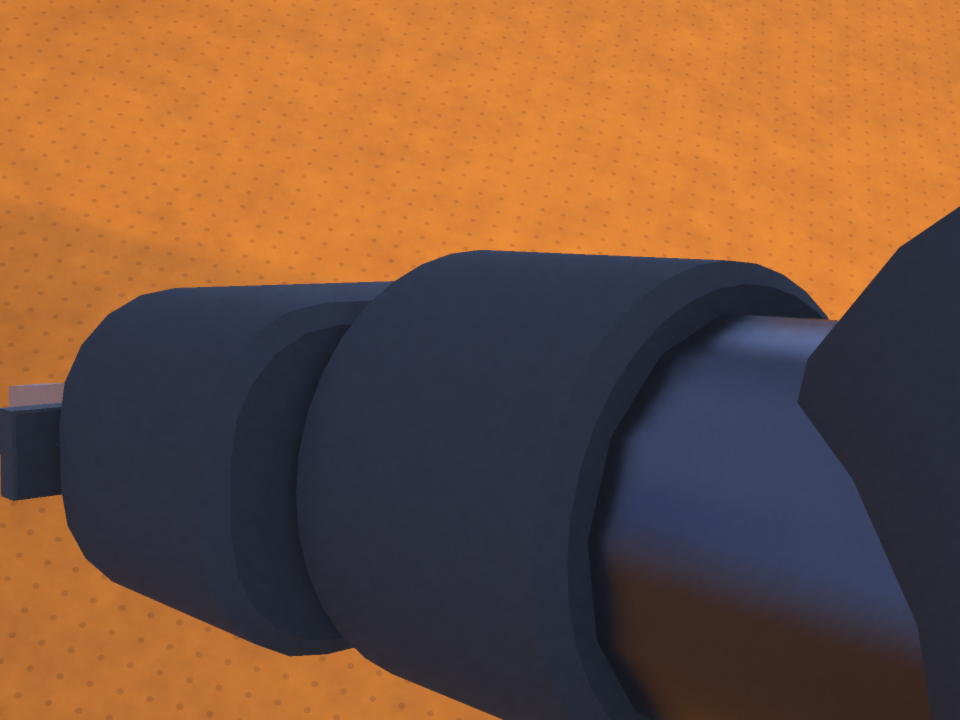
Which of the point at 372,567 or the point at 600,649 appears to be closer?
the point at 600,649

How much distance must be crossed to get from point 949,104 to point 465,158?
811mm

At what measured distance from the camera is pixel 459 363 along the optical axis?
0.618 ft

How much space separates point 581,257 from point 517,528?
0.049 m

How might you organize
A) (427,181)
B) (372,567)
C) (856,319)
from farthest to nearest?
(427,181)
(372,567)
(856,319)

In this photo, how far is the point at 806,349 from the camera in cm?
16.6

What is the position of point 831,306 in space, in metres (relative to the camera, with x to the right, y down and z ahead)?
(0.448, -0.068, 1.797)

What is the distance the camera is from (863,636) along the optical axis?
0.143 meters

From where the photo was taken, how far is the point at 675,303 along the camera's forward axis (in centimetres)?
17.9

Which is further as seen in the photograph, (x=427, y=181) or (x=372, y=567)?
(x=427, y=181)

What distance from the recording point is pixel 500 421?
6.99 inches

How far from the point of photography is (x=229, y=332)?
211 mm

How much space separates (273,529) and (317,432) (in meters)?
0.017

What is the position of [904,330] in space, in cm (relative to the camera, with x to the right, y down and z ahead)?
(4.2, -0.3, 14.0)

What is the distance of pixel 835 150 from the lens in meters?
2.031

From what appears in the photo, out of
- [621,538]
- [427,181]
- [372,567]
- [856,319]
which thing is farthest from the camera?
[427,181]

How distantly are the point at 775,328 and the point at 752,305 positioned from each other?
0.014 m

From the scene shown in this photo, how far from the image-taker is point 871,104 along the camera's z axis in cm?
212.9

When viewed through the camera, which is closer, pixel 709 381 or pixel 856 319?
pixel 856 319

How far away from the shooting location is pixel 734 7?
224.4 centimetres

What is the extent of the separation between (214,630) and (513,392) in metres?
1.198

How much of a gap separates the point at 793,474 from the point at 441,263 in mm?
80

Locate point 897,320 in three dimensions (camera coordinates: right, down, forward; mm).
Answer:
(42, -4, 141)
